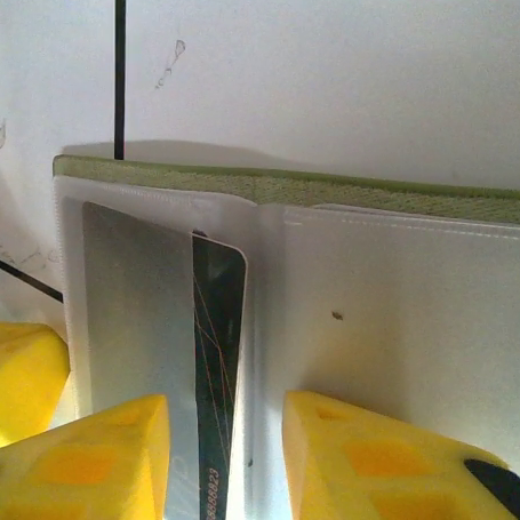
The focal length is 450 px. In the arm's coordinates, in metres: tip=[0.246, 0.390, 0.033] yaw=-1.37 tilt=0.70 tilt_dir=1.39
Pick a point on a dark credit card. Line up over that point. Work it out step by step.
Dark credit card: at (217, 314)
Where the gripper would land: (239, 405)
Gap right in the picture ≈ -0.004 m
Gap up in the picture ≈ 0.019 m
Picture right, in the arm's axes = (cos(yaw), sin(yaw)) = (cos(-1.37), sin(-1.37)) = (0.199, -0.980)
Picture up, in the arm's axes = (-sin(yaw), cos(yaw)) = (0.980, 0.199)
Move = gap right * picture right + gap up * picture up = -0.004 * (0.199, -0.980) + 0.019 * (0.980, 0.199) = (0.018, 0.008) m
Goal = tip + move = (0.246, 0.390) + (0.018, 0.008) = (0.264, 0.398) m
Length of the move = sqrt(0.018^2 + 0.008^2) = 0.01970 m
Lined up to begin with (within 0.02 m)? 0.01970 < 0.02, so yes
